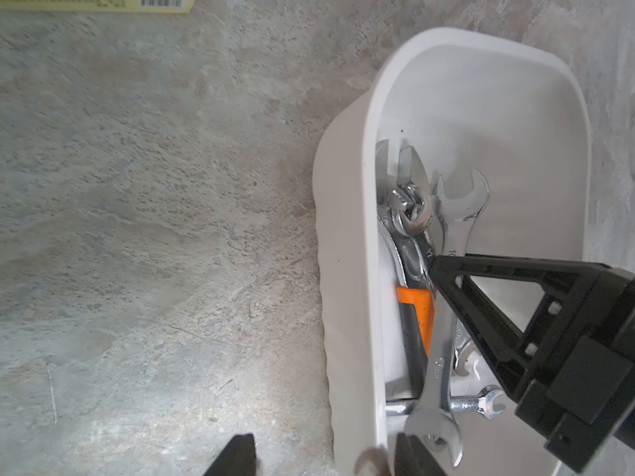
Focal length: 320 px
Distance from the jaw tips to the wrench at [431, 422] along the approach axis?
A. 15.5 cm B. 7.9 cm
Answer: B.
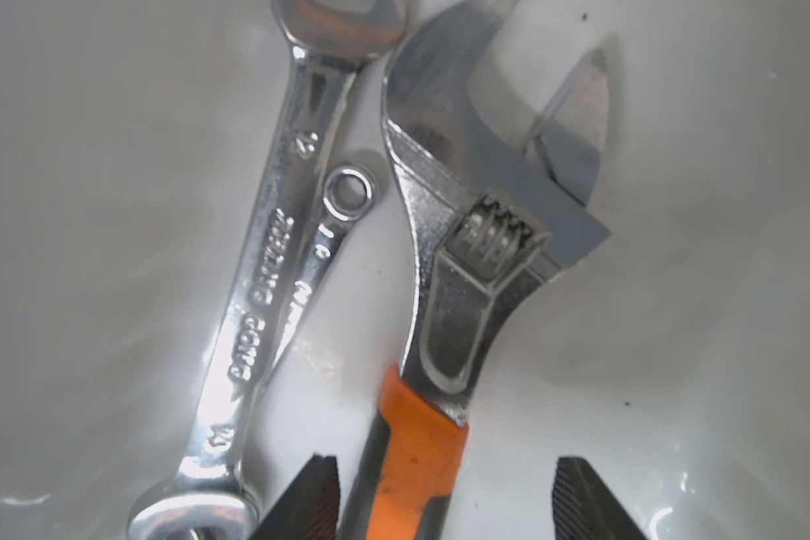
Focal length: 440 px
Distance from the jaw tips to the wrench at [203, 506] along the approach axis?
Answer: 1.4 cm
